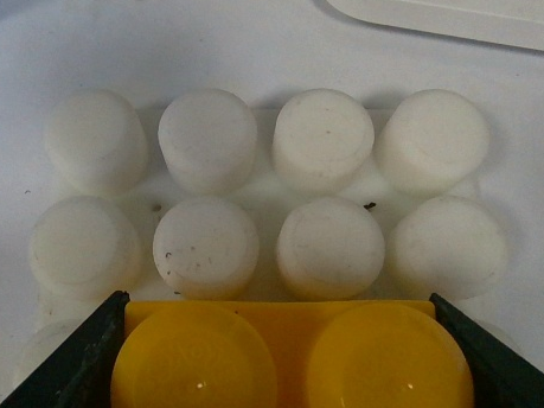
Need the closer of point [222, 49] and the yellow block @ [292, 391] to the camera. Reply in plain English. When point [222, 49] and the yellow block @ [292, 391] are compared by distance to the camera, the closer is the yellow block @ [292, 391].
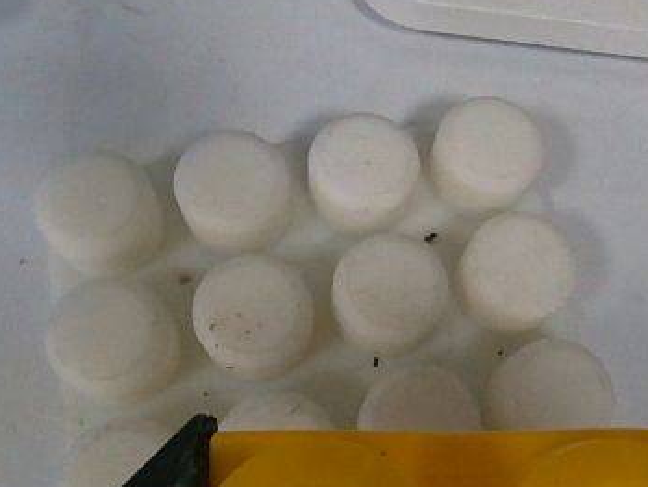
Need the closer of point [352, 165] and point [460, 450] to the camera. Reply in plain English. When point [352, 165] and point [460, 450] are compared by distance to the camera, the closer is point [460, 450].
